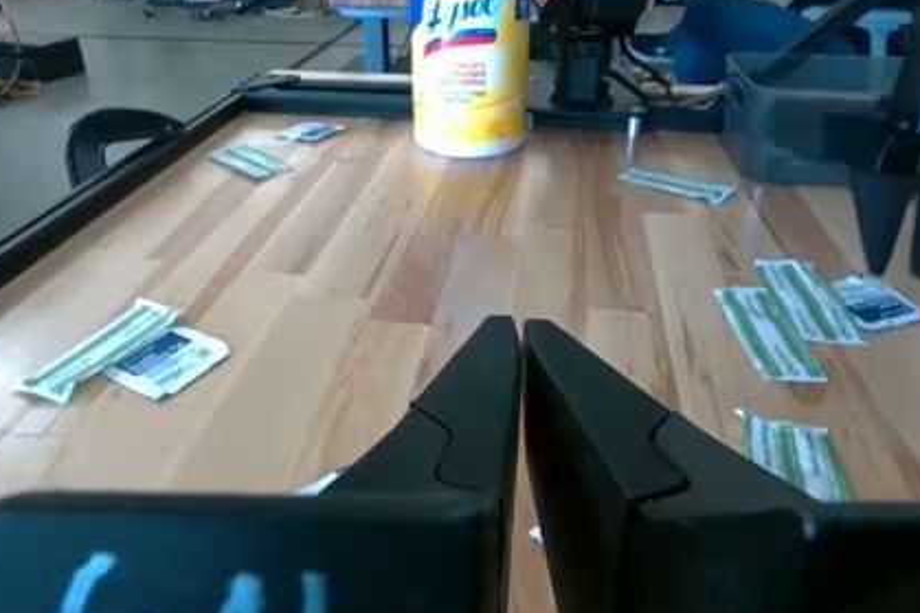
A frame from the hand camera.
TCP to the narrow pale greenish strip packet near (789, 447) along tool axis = 17.4 centimeters
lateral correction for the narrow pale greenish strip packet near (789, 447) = right
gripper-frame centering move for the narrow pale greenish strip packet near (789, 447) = right by 13.7 centimeters, down by 14.5 centimeters
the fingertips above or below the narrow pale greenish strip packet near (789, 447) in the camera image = above
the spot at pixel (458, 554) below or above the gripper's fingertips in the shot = below
